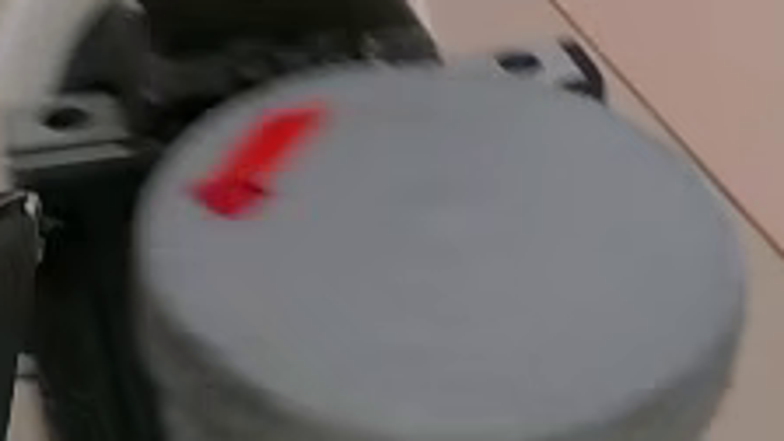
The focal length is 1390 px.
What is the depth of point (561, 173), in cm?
11.4
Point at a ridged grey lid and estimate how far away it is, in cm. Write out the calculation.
Position in the image: (463, 316)
Opposite edges: (138, 299), (743, 299)
Size in pixels = 743 - 138 = 605 px
Physical size ≈ 4.5 cm
Depth = focal length * physical size / size in pixels = 1390 * 4.5 / 605 = 10.3 cm
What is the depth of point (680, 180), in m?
0.113
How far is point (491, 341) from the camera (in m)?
0.098
